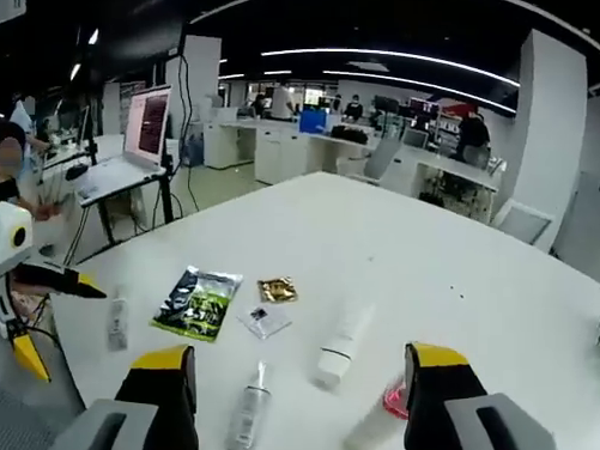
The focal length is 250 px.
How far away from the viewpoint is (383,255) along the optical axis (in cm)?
58.3

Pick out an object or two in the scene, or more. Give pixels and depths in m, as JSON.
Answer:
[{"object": "tube", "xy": [339, 351], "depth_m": 0.303}, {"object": "red-collared bottle", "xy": [381, 415], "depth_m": 0.155}]

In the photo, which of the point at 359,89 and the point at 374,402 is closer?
the point at 374,402

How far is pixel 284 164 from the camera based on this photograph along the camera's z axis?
2938 mm

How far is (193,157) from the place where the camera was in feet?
12.380

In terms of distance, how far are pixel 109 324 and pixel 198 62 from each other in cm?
503.0

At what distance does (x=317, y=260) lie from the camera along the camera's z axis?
0.548 m

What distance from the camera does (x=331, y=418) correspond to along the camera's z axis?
0.783ft

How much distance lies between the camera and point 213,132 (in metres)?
3.520

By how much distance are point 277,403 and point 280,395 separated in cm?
1.3

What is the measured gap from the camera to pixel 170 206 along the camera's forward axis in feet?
2.806

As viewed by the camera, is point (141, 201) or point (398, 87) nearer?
point (141, 201)

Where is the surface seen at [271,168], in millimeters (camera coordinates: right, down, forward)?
(-353, -703, 3061)

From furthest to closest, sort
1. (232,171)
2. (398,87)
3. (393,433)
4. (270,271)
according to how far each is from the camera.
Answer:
(398,87) → (232,171) → (270,271) → (393,433)

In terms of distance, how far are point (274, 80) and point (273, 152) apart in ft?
11.104

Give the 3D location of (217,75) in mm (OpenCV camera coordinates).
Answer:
(-1628, -2984, 4223)

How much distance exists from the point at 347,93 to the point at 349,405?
6.319m

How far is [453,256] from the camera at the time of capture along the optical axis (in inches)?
23.75
